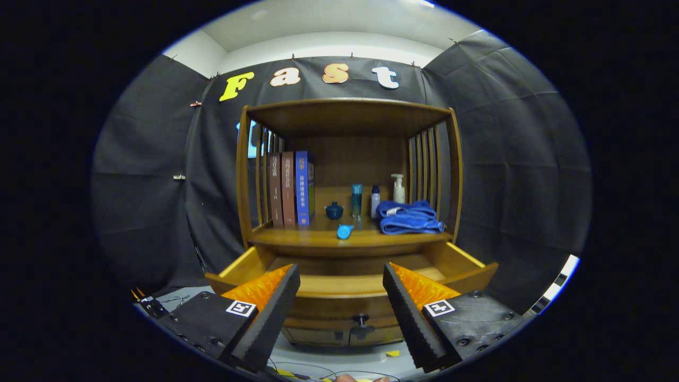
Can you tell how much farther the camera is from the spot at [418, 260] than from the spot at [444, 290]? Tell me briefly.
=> Close to 15.4 inches.
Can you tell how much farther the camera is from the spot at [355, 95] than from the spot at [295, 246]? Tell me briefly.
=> Close to 24.3 inches.
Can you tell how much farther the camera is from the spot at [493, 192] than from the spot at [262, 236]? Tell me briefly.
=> Close to 9.5 inches.
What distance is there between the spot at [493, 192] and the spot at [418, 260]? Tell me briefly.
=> Roughly 24.7 inches in a straight line.
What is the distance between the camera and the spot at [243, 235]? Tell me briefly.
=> Approximately 14.4 inches.
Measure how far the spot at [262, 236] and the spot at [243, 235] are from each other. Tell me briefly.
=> Looks like 2.3 inches.
